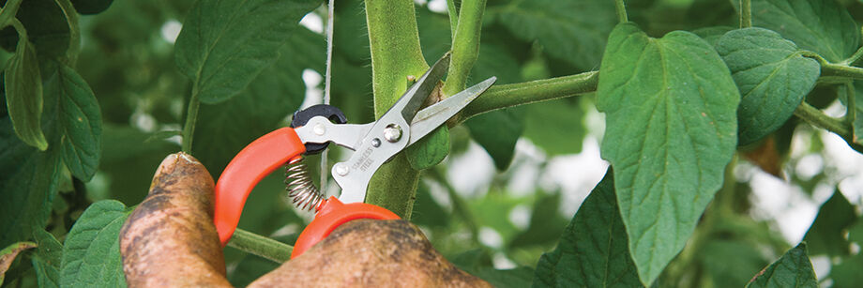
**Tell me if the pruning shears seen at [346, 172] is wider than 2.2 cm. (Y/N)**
Y.

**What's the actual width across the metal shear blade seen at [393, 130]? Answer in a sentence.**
The real width of the metal shear blade seen at [393, 130] is roughly 1.6 cm.

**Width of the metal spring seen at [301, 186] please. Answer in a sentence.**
The metal spring seen at [301, 186] has a width of 1.1 cm.

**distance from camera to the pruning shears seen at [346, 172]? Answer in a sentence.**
Measured from the camera, the pruning shears seen at [346, 172] is 50.2 cm away.

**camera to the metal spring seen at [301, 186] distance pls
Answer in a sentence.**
The metal spring seen at [301, 186] is at a depth of 49.6 cm.

